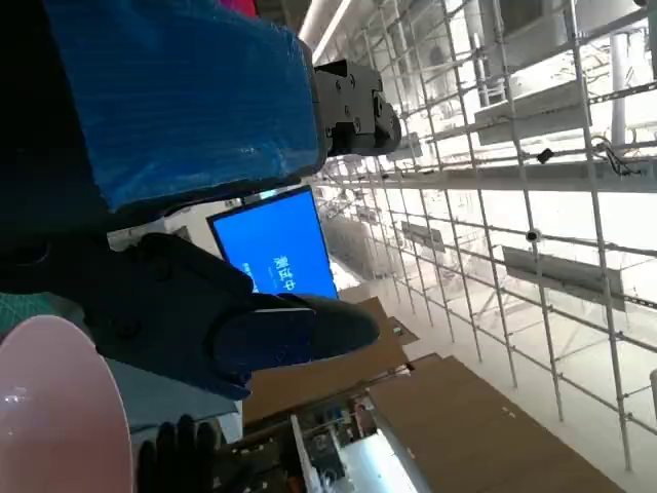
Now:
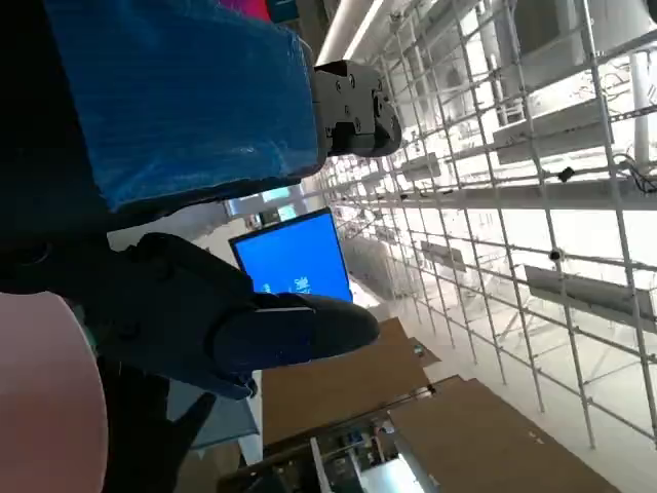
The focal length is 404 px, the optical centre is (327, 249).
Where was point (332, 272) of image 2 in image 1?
[313, 254]
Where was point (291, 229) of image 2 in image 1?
[270, 207]
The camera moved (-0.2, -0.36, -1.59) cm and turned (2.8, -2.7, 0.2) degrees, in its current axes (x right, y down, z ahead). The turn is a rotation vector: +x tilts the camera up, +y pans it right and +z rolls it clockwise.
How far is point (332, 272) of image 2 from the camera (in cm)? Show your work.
Match in image 1: (313, 254)
Lens distortion: small
Without the rotation = (313, 254) rotated by (-2.8, 2.7, -0.2) degrees = (332, 274)
Parallax in y = 274 - 272 = 2 px, too small to triangulate
Depth ≈ 141.3 cm
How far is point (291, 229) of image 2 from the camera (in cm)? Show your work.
Match in image 1: (270, 207)
Lens distortion: small
Without the rotation = (270, 207) rotated by (-2.8, 2.7, -0.2) degrees = (289, 227)
Parallax in x = 289 - 291 = -2 px, too small to triangulate
Depth ≈ 136.4 cm
